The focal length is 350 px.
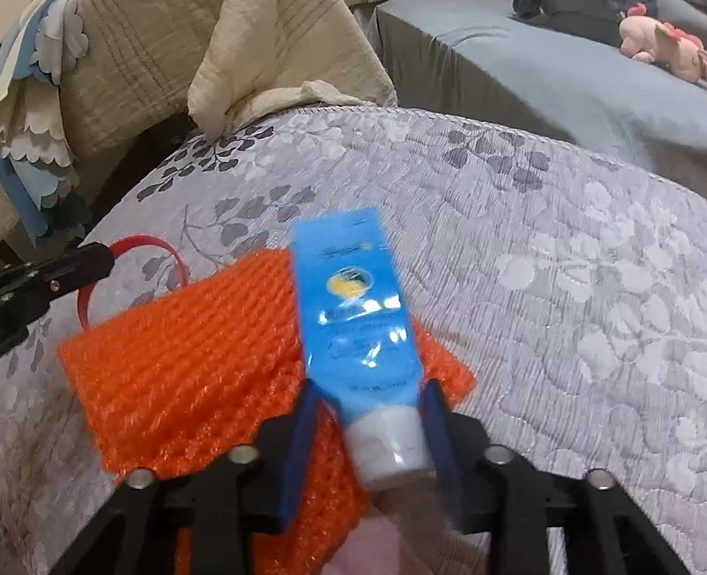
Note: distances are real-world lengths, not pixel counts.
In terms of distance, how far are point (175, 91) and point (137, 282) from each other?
0.319 meters

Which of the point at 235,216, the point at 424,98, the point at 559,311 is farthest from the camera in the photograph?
the point at 424,98

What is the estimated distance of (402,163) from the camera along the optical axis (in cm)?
24.9

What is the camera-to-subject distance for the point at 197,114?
0.303 m

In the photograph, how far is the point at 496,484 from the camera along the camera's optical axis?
67 millimetres

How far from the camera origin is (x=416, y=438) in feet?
0.340

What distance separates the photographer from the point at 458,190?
22.0 centimetres

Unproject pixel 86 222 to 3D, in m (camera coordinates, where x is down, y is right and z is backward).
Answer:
(-0.120, -0.467, -0.473)

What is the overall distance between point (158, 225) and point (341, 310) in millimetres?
225

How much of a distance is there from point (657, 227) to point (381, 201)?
0.634ft

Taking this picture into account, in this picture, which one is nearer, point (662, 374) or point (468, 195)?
point (662, 374)

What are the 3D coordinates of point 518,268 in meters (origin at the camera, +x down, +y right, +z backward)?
(-0.011, 0.088, -0.172)

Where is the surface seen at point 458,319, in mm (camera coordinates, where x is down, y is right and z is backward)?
(15, 50, -162)

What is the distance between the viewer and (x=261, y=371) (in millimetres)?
121

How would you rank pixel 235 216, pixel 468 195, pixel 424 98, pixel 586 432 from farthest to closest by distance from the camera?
pixel 424 98
pixel 235 216
pixel 468 195
pixel 586 432

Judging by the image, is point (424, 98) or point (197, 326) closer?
point (197, 326)

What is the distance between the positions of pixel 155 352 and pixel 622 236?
254 mm

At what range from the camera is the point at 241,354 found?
123 millimetres

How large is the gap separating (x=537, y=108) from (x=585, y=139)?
0.113 meters

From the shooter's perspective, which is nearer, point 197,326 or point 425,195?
point 197,326

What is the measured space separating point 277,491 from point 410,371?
2.61 inches

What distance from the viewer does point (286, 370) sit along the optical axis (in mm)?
127

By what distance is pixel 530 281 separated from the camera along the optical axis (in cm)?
16.6
